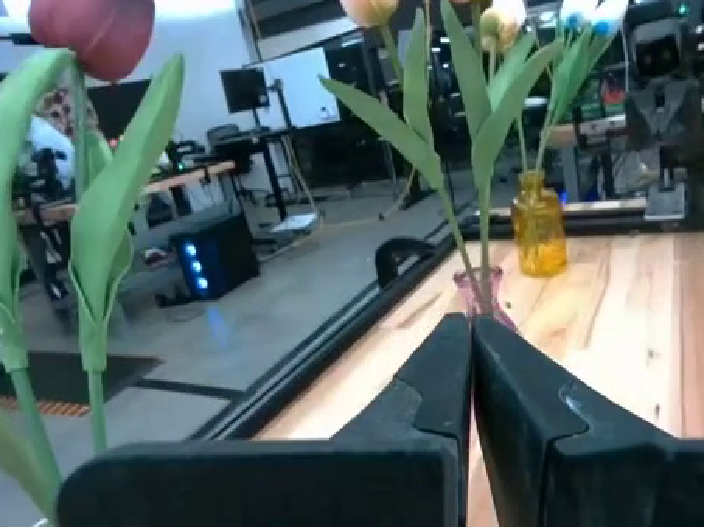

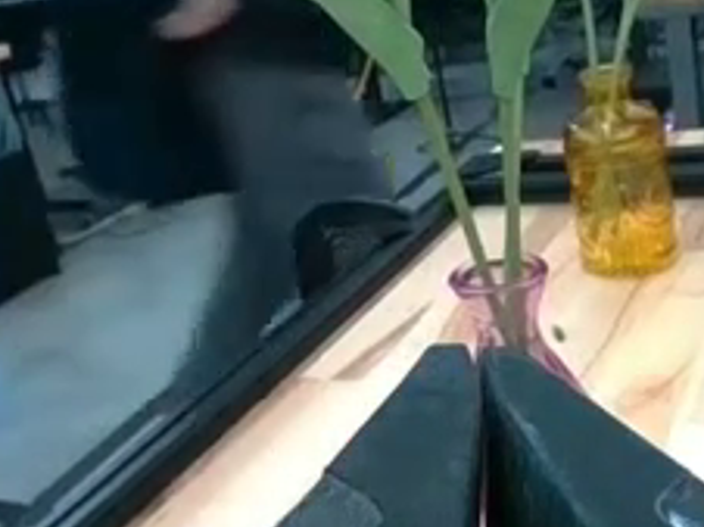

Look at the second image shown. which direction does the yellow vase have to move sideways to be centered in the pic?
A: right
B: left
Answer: B: left
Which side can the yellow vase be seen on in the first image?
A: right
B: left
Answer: A: right
